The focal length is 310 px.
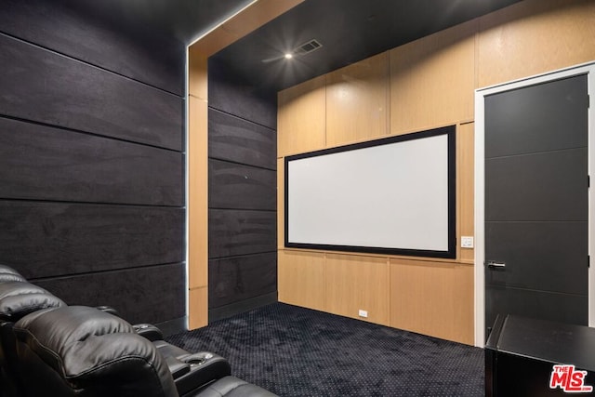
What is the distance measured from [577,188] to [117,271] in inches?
164

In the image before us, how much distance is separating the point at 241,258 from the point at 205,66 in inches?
98.0

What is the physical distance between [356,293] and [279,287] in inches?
52.4

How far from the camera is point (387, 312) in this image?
3662 millimetres

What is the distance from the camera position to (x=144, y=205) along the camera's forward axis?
10.4ft

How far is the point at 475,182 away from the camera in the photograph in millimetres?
3090

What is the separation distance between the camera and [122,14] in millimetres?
2992

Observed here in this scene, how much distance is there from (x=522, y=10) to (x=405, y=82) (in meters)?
1.16

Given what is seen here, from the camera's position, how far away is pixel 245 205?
431 centimetres

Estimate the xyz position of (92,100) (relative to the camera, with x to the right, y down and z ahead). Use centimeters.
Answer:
(-186, -89, 281)

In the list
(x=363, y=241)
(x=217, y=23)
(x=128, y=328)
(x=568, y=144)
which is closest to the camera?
(x=128, y=328)

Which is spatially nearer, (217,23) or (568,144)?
(568,144)

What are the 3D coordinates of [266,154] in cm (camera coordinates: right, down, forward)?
(-47, -66, 467)

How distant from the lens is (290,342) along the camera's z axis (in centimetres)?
323

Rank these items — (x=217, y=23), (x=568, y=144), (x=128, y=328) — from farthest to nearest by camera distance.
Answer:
(x=217, y=23)
(x=568, y=144)
(x=128, y=328)

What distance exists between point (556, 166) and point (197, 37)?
12.3 feet

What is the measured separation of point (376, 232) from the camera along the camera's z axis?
3771 millimetres

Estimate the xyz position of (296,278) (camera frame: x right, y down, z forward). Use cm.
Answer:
(-2, 118, 459)

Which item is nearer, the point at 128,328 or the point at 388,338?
the point at 128,328

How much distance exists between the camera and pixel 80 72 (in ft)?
9.00

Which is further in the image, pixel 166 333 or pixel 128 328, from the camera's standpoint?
pixel 166 333

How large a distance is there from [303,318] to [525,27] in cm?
390

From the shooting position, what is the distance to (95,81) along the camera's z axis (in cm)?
284
